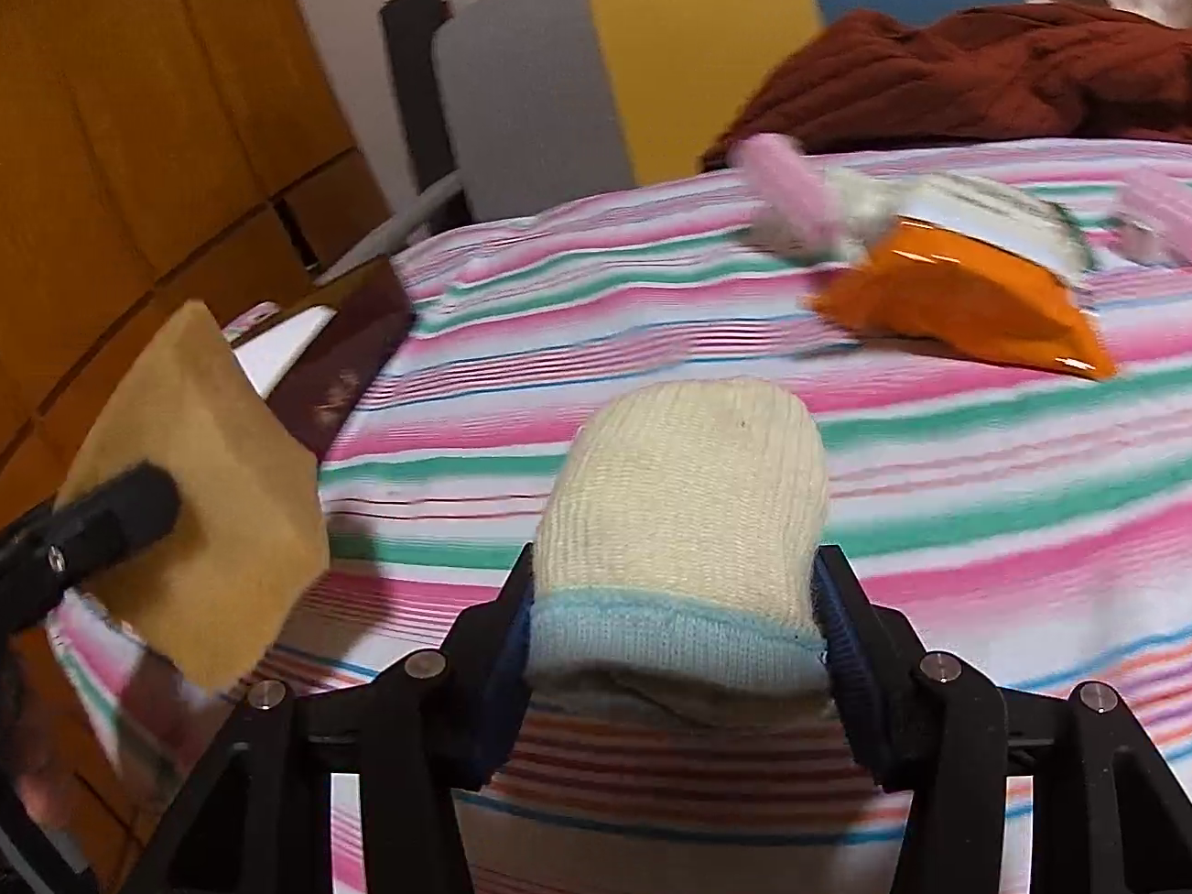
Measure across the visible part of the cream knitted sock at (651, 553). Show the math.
True span ≈ 5.2 cm
Edge pixels: (534, 553), (815, 553)
Apparent span = 815 - 534 = 281 px
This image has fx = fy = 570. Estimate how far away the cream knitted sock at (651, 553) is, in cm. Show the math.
Depth = focal length * true span / apparent span = 570 * 5.2 / 281 = 10.5 cm
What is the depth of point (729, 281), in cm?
28.6
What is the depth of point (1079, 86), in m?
0.31
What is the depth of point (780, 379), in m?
0.21
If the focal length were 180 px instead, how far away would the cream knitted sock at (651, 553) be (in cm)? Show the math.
Depth = focal length * true span / apparent span = 180 * 5.2 / 281 = 3.3 cm
